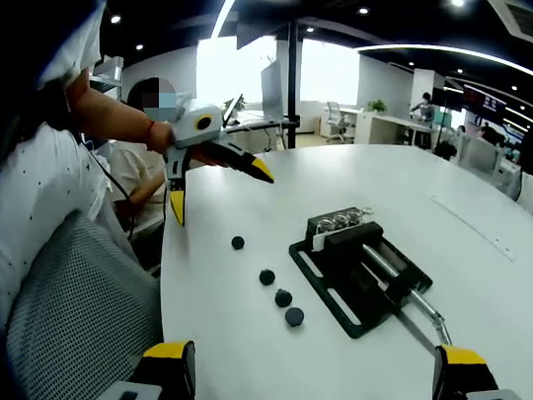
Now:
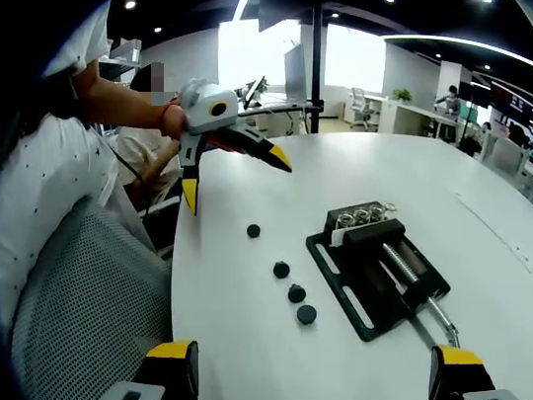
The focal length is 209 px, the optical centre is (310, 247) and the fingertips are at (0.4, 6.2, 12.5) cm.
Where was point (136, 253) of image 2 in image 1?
[125, 267]
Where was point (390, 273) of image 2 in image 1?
[371, 271]
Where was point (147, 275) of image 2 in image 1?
[136, 289]
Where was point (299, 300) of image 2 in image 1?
[286, 304]
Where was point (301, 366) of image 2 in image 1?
[293, 367]
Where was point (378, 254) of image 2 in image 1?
[359, 255]
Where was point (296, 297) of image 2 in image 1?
[283, 301]
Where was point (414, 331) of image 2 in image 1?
[400, 324]
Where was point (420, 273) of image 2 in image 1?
[401, 269]
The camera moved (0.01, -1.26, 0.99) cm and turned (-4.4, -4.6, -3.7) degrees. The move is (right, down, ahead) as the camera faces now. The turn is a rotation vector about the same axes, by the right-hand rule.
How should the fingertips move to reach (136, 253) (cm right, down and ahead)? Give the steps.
In image 1: (125, 267)
Lens distortion: too large to triangulate
Depth ~ 19.4 cm
Right of the camera ~ -21.6 cm
Down from the camera ~ 0.8 cm
Offset = (right, down, depth) - fingertips = (-21.6, 0.8, 19.4) - (0.4, 6.2, 12.5) = (-22.0, -5.4, 6.9) cm
Between the fingers? no
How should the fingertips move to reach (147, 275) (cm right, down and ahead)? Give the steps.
In image 1: (136, 289)
Lens distortion: too large to triangulate
Depth ~ 20.5 cm
Right of the camera ~ -20.6 cm
Down from the camera ~ 3.5 cm
Offset = (right, down, depth) - fingertips = (-20.6, 3.5, 20.5) - (0.4, 6.2, 12.5) = (-21.0, -2.7, 8.0) cm
Between the fingers? no
